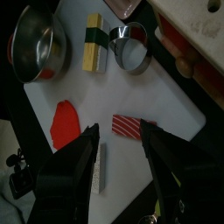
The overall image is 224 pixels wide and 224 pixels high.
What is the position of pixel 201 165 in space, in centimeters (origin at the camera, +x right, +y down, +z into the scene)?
(4.7, 2.2, 7.2)

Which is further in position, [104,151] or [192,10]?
[104,151]

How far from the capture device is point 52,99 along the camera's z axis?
33.9 centimetres

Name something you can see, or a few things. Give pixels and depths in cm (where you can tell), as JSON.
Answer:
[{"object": "flat red disc", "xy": [63, 122], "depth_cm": 30.9}, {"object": "metal ring", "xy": [132, 44]}, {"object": "bowl", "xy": [37, 42], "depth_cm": 33.6}]

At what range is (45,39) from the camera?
33.7 cm

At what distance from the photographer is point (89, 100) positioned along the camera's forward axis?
0.929 feet

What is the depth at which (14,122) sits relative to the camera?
0.425 m

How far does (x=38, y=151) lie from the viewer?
363 millimetres

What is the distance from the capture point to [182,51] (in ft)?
0.588

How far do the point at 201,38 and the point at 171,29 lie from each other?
0.208 ft

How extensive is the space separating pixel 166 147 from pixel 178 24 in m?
0.077

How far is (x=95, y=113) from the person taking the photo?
0.275m

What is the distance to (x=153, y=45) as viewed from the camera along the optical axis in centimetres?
22.5

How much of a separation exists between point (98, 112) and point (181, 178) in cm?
21.0

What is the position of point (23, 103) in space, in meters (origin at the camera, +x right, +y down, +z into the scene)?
(-0.267, -0.017, 0.405)

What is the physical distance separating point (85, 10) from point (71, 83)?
0.404ft

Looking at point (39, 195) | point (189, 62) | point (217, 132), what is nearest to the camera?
point (39, 195)
